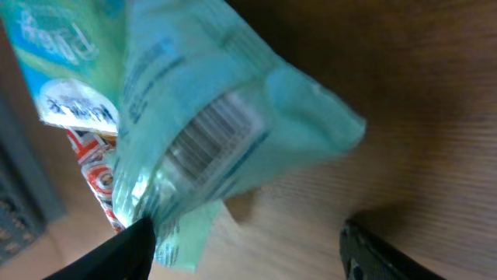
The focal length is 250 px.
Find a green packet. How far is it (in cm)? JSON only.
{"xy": [230, 120], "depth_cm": 5.9}
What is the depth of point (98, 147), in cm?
15.4
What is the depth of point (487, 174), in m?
0.065
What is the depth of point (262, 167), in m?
0.065
